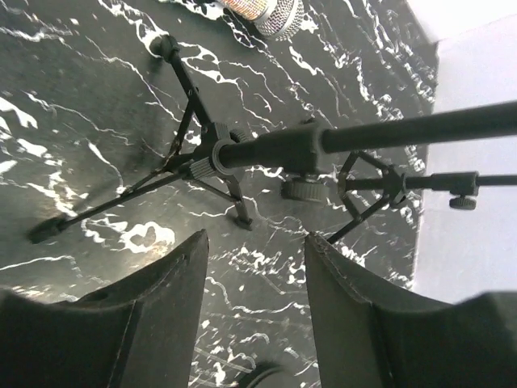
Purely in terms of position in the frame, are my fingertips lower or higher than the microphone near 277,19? lower
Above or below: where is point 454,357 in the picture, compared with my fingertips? below
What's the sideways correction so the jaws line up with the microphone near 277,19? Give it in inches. 0.7 inches right
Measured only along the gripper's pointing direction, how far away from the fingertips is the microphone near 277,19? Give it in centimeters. ~24.1 centimeters
